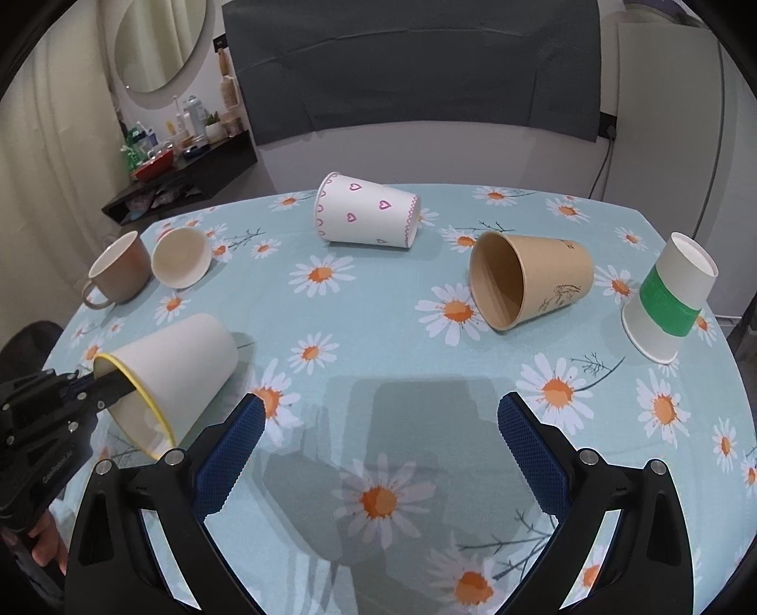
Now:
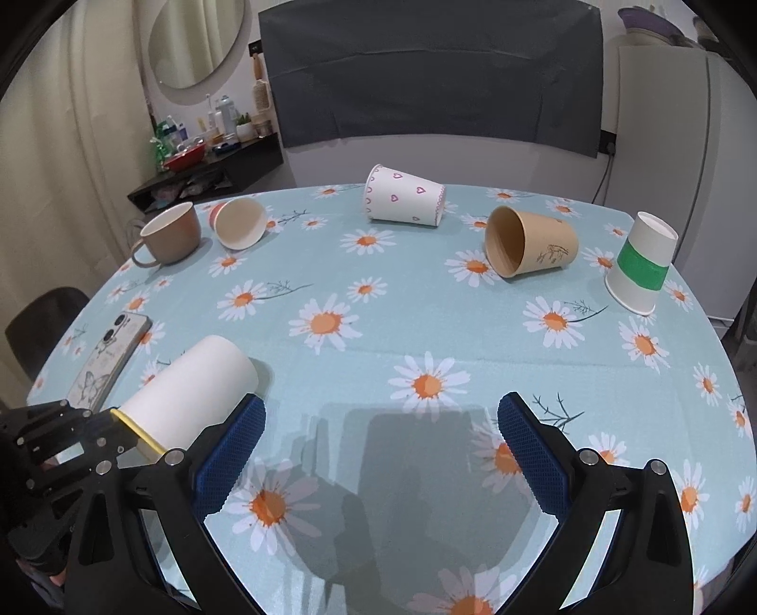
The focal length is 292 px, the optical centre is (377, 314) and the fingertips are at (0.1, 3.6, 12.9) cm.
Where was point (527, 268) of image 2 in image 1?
[526, 317]
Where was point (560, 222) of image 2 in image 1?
[571, 247]
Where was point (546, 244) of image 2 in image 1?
[553, 285]
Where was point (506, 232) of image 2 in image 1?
[498, 262]
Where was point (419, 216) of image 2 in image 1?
[385, 238]
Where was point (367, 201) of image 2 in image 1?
[319, 223]
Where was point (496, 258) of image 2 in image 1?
[485, 298]
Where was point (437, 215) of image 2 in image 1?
[409, 235]
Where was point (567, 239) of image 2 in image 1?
[580, 272]
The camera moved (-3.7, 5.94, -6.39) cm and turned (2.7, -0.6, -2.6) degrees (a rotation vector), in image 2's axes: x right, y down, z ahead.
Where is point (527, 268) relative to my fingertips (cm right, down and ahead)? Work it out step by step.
Match in image 1: (526, 317)
Lens distortion: too large to triangulate
Depth by eye: about 24.4 cm
Right of the camera: about 14.0 cm
Down from the camera: about -4.3 cm
Offset = (right, down, depth) - fingertips = (14.0, -4.3, 24.4) - (0.1, 3.6, 12.9) = (13.9, -7.9, 11.5) cm
If I closed now, would that point be between the fingertips? no
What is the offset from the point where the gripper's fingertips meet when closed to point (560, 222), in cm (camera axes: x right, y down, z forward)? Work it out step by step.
Match in image 1: (571, 247)
Lens distortion: too large to triangulate
Depth by eye: about 24.3 cm
Right of the camera: about 18.6 cm
Down from the camera: about -9.4 cm
Offset = (right, down, depth) - fingertips = (18.6, -9.4, 24.3) - (0.1, 3.6, 12.9) = (18.5, -13.0, 11.4) cm
If I closed now, would that point be between the fingertips? no
